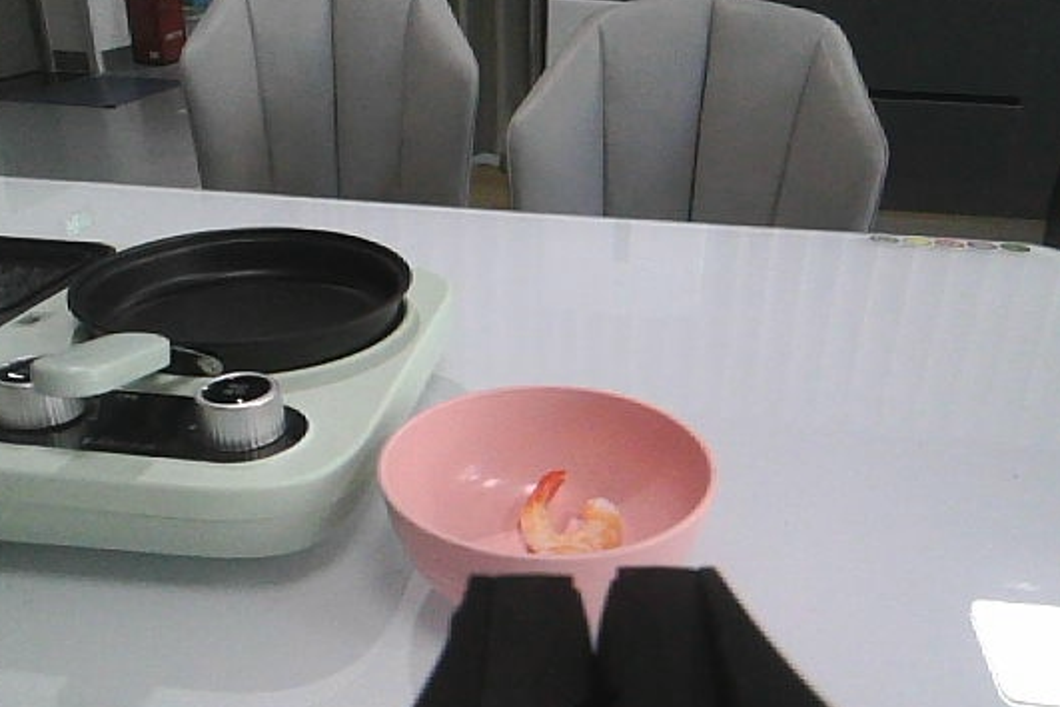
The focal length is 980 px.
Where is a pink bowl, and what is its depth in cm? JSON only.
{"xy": [460, 470], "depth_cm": 42.4}
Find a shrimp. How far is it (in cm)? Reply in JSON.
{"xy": [597, 530], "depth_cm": 41.6}
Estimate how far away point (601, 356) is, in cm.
62.1
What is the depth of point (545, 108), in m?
1.258
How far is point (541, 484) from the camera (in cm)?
43.6
